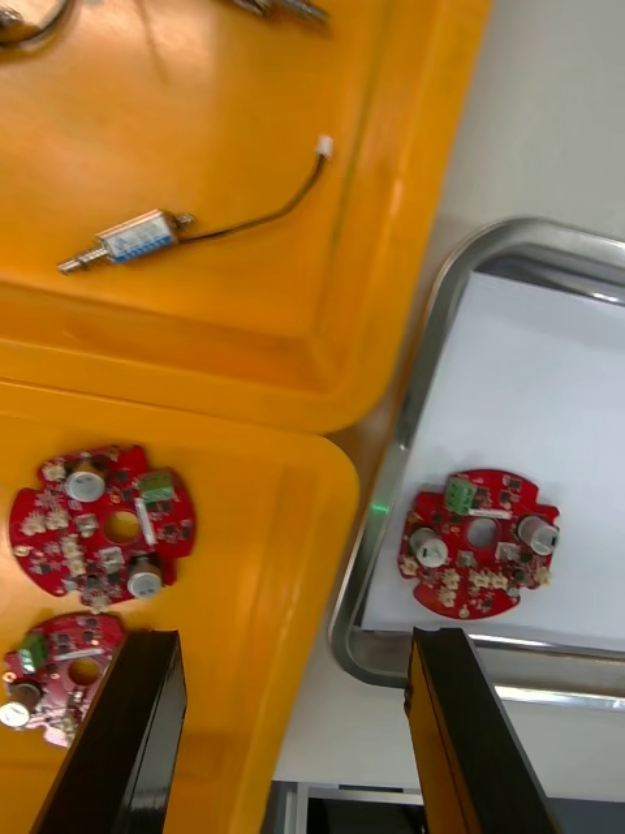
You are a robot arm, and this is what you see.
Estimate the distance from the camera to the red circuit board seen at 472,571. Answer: Around 28.8 centimetres
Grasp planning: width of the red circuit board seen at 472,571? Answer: Around 7.9 centimetres
